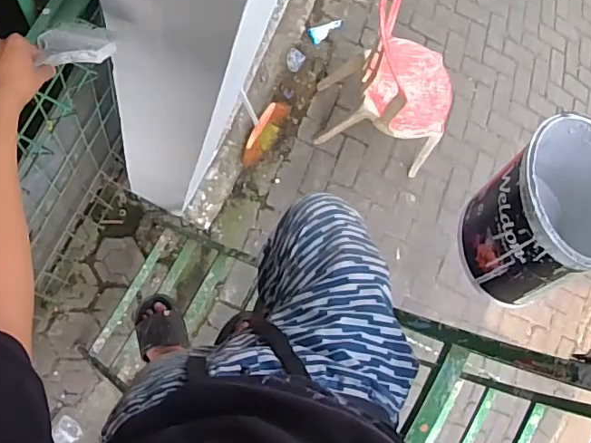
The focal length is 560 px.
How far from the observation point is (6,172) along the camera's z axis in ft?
1.502

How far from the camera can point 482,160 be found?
2716mm

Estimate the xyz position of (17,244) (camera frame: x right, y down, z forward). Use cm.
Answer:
(-24.4, 2.8, 45.7)

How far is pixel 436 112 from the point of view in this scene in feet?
7.319

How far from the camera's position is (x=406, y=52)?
2.227 meters

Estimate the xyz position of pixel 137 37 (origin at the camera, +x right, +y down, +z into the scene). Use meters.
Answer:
(-0.229, -0.270, 0.764)

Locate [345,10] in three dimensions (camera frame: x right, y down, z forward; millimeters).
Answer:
(292, -1036, 2705)

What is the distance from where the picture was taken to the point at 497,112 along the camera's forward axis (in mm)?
2805

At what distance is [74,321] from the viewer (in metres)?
2.167

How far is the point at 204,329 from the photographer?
2337 millimetres

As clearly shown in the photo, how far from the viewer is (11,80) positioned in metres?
0.482

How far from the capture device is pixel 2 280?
0.430m
